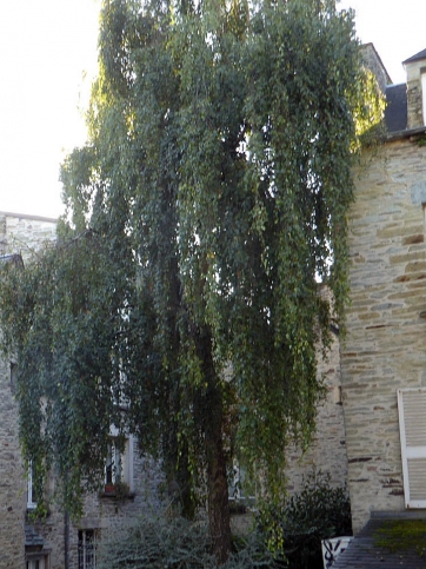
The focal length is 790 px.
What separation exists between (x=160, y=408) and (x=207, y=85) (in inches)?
156

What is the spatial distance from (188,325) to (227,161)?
200 cm

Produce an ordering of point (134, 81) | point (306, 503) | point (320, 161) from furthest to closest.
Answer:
point (306, 503) > point (134, 81) > point (320, 161)

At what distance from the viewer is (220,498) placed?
1021 centimetres

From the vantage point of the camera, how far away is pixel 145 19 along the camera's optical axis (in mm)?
10947

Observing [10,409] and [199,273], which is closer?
[199,273]

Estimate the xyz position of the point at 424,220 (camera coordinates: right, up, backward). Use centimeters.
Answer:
(278, 82, -1079)

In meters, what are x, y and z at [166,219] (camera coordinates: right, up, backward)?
(-0.57, 0.77, -9.63)

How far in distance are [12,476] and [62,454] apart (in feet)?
17.6

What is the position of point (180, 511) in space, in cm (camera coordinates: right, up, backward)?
(-44, -308, -1054)

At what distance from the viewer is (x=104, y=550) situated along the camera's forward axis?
1037cm

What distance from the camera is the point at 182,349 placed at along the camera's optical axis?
943 cm

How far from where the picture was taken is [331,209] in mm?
9062

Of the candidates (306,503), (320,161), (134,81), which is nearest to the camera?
(320,161)

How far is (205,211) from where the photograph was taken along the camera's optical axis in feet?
29.1

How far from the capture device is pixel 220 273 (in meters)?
8.83

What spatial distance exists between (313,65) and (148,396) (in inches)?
173

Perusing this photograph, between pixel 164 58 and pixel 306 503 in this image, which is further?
pixel 306 503

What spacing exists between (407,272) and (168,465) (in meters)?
4.05

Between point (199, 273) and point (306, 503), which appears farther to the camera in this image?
point (306, 503)

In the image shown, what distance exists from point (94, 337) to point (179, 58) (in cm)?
354

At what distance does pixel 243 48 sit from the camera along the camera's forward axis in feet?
30.2

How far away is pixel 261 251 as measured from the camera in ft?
30.0
